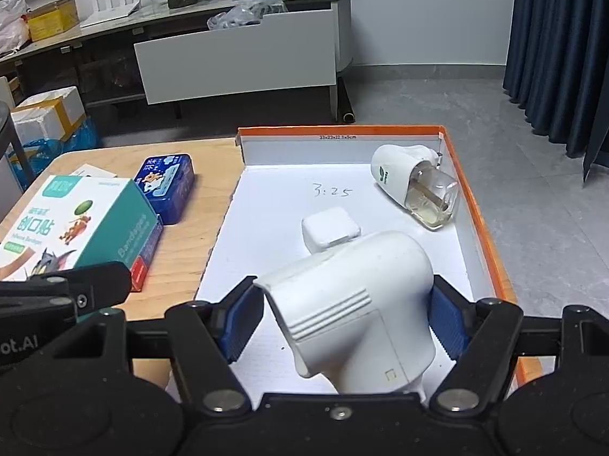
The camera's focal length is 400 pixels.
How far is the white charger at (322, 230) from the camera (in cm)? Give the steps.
Physical size ≈ 4.4 cm
Endpoints: (303, 238), (353, 219)
Size in pixels = √((353 - 303)² + (238 - 219)²) = 53 px
Depth = focal length × physical size / size in pixels = 400 × 4.4 / 53 = 33.2 cm
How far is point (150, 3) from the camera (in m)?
1.322
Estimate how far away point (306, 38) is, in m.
1.071
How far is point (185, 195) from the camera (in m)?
0.402
